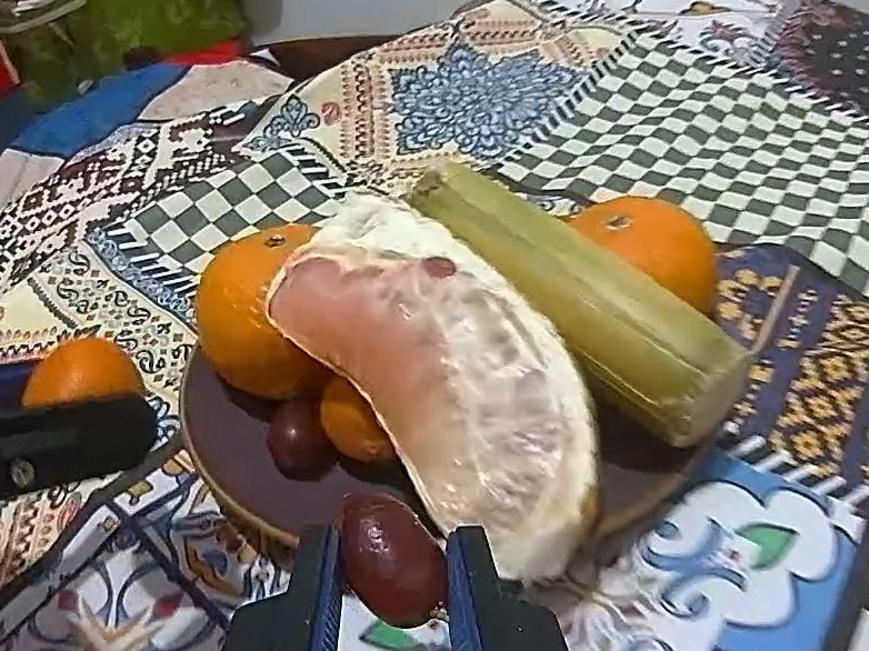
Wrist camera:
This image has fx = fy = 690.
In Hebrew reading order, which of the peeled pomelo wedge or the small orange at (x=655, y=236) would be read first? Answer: The small orange
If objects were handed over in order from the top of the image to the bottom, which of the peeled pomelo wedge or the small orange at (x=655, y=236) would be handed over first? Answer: The small orange
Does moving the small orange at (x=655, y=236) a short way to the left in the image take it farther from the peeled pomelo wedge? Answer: No
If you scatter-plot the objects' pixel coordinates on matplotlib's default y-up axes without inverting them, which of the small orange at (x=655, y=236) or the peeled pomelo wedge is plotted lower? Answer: The small orange
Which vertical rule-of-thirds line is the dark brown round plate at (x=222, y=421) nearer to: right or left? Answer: Left
